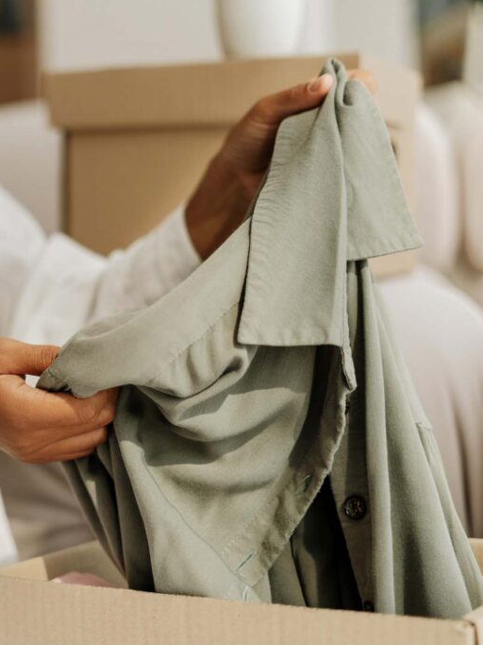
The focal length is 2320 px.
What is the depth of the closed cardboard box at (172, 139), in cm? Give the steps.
Edge pixels: (62, 165), (413, 138)
Physical span ≈ 24.3 cm
Apparent span = √((413 - 62)² + (165 - 138)²) = 352 px
Depth = focal length × physical span / apparent span = 2320 × 24.3 / 352 = 160.2 cm
